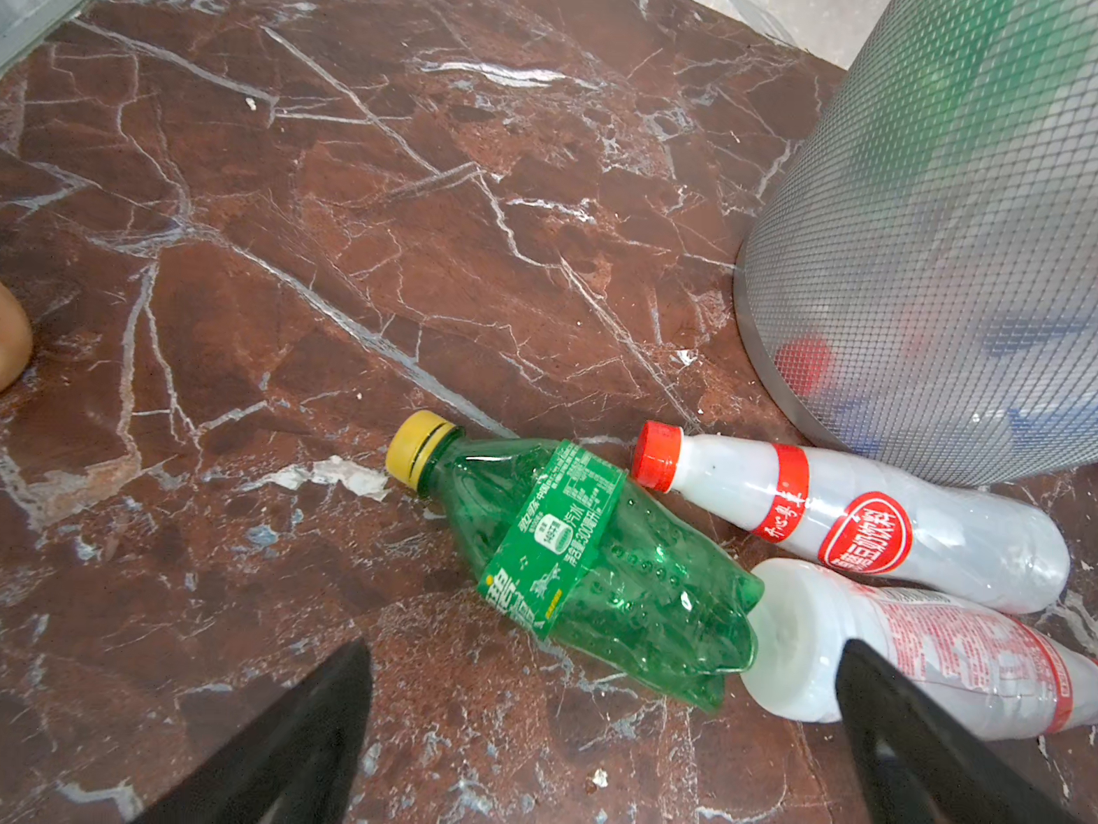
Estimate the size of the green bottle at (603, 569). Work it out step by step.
Real size: about 15.5 cm
Edge pixels: (400, 427), (744, 669)
Size in pixels = sqrt((744 - 400)^2 + (669 - 427)^2) = 421 px
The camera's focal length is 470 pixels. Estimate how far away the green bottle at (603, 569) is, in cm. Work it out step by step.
Distance from the camera = focal length * real size / size in pixels = 470 * 15.5 / 421 = 17.3 cm
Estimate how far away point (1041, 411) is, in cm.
18.9
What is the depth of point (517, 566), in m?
0.175
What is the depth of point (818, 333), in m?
0.241
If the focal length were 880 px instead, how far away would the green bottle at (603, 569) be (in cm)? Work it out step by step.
Distance from the camera = focal length * real size / size in pixels = 880 * 15.5 / 421 = 32.4 cm
